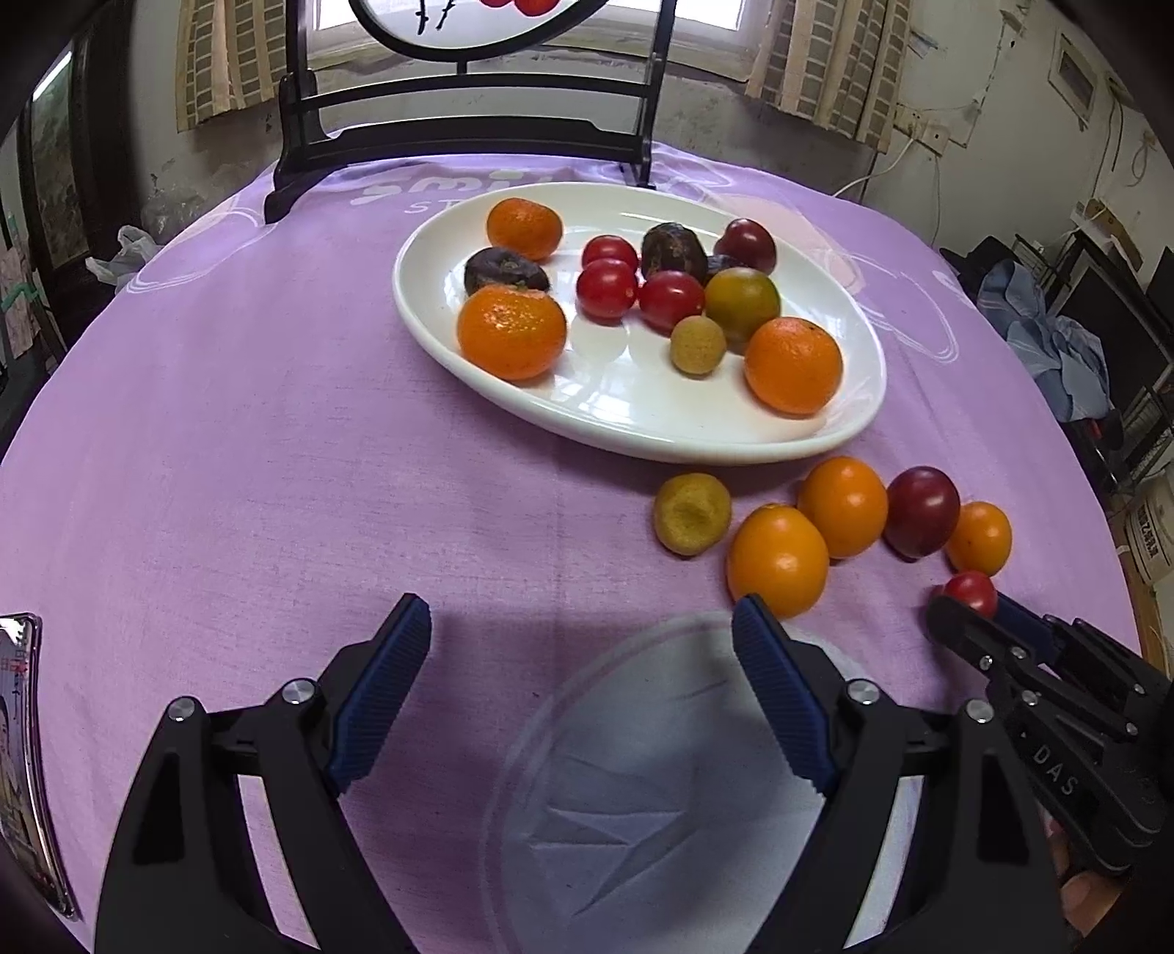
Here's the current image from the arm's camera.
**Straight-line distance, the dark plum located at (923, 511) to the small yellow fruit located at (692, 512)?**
~10.5 centimeters.

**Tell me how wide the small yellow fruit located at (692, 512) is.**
~2.6 centimeters.

